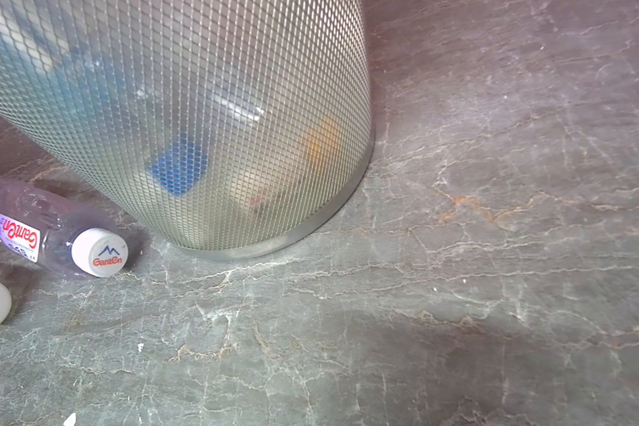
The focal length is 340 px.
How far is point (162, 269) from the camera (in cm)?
27.1
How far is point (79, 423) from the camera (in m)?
0.225
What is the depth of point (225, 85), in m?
0.155
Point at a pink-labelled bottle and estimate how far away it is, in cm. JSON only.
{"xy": [62, 234], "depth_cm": 24.7}
